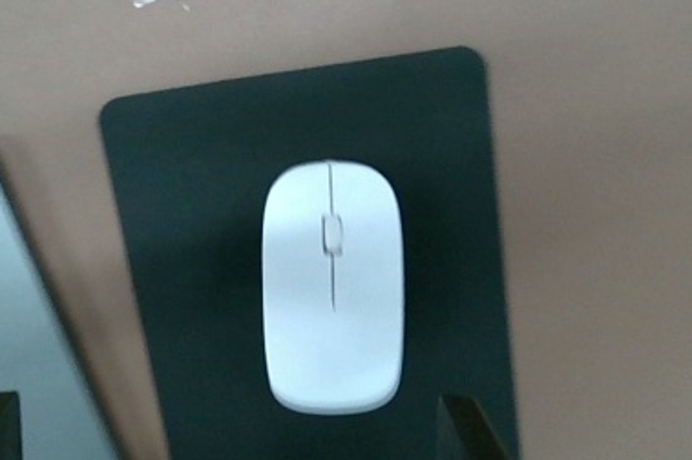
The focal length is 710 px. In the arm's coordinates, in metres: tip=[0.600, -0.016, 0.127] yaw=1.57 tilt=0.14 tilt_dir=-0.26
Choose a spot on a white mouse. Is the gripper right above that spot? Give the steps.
White mouse: pixel (333, 245)
Where the gripper would land: (263, 217)
Offset right in the picture: about 0.030 m
Offset up in the picture: about -0.011 m
Picture right, in the arm's axes = (cos(yaw), sin(yaw)) = (cos(1.57), sin(1.57)) = (0.001, 1.000)
Picture up, in the arm's axes = (-sin(yaw), cos(yaw)) = (-1.000, 0.001)
Move = offset right * picture right + offset up * picture up = 0.030 * (0.001, 1.000) + (-0.011) * (-1.000, 0.001) = (0.011, 0.030) m
Goal = tip + move = (0.600, -0.016) + (0.011, 0.030) = (0.611, 0.014) m
Distance to move = sqrt(0.011^2 + 0.030^2) = 0.032 m
Lined up (within 0.02 m)? 0.032 >= 0.02, so no
